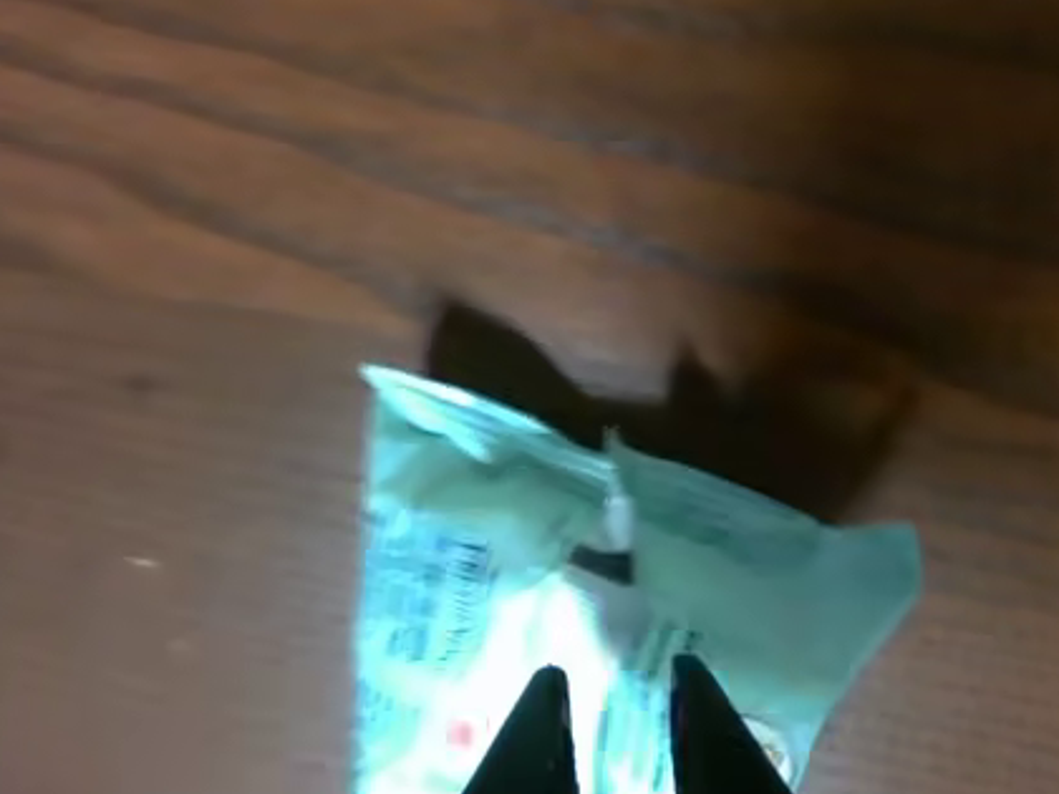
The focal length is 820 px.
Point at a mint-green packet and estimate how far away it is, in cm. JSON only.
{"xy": [767, 591], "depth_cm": 11.0}
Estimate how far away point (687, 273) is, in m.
0.125
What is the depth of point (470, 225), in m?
0.130
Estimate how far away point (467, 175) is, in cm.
12.9
